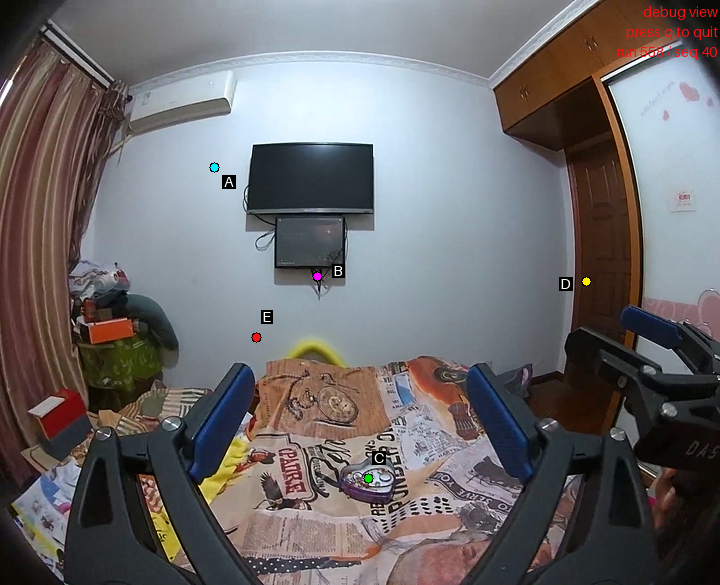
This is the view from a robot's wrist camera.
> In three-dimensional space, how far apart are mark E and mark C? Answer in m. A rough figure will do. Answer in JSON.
{"value_m": 1.3}
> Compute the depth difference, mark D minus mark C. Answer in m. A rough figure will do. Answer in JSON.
{"value_m": 1.3}
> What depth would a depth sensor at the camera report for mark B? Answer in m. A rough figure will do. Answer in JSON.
{"value_m": 1.6}
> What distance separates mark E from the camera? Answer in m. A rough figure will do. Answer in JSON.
{"value_m": 1.6}
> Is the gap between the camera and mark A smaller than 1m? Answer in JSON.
{"value": false}
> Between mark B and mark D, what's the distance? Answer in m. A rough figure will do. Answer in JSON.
{"value_m": 2.1}
